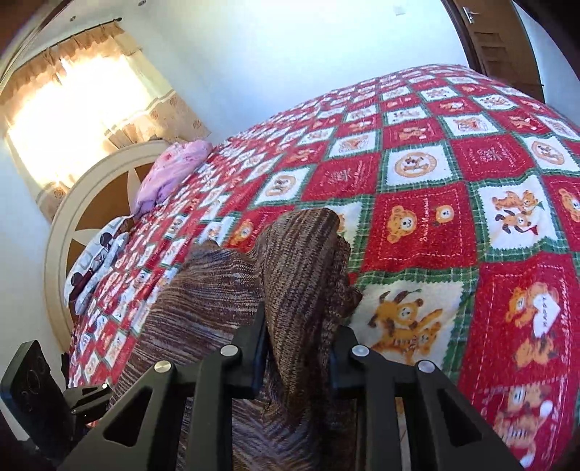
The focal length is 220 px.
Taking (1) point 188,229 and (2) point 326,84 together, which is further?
(2) point 326,84

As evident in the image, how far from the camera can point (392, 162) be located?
0.763 feet

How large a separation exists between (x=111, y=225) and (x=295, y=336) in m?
1.265

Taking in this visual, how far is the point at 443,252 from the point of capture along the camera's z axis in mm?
134

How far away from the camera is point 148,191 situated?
1.071 meters

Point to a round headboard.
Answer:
(83, 203)

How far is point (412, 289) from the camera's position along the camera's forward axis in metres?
0.132

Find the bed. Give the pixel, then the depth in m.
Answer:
(471, 217), 0.133 m

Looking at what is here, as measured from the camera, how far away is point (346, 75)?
56.02 inches

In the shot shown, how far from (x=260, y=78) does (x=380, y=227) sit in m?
2.211

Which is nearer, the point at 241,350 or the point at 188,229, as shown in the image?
the point at 241,350

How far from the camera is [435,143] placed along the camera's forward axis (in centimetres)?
21.3

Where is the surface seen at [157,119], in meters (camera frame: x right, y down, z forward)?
(-1.131, -1.093, 1.376)

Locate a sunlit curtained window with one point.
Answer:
(73, 105)

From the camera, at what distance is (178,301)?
15.1 cm

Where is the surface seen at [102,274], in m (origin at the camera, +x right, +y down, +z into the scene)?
(-0.892, 0.114, 0.759)

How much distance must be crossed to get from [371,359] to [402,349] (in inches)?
2.33

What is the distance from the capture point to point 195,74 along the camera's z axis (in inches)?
66.44

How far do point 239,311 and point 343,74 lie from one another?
6.739 feet

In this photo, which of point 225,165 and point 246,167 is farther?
point 225,165
